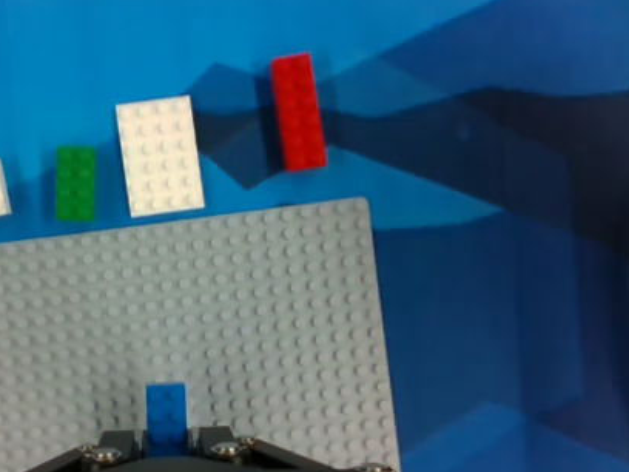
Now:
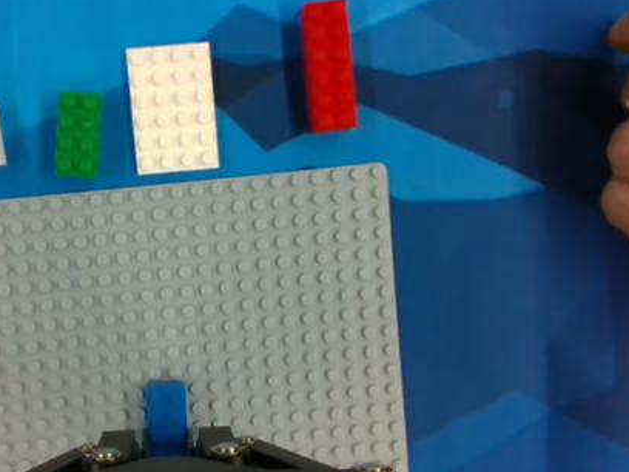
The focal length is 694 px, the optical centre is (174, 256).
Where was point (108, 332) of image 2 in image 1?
[109, 362]
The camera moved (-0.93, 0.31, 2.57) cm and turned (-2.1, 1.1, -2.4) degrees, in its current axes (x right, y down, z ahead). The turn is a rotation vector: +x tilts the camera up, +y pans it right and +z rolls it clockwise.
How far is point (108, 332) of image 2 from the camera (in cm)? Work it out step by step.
Match in image 1: (109, 362)
Lens distortion: small
With the camera's turn undone = (109, 362) rotated by (2.1, -1.1, 2.4) degrees = (92, 333)
Parallax in x = 92 - 108 = -16 px
Pixels from centre = 92 - 174 = -82 px
Depth = (focal length * move right - pixels from centre * move ahead) / parallax = (694 * (-0.93) - (-82) * 2.57) / (-16) = (-645.42 - (-210.74)) / (-16) = -434.68 / (-16) = 27.2 cm
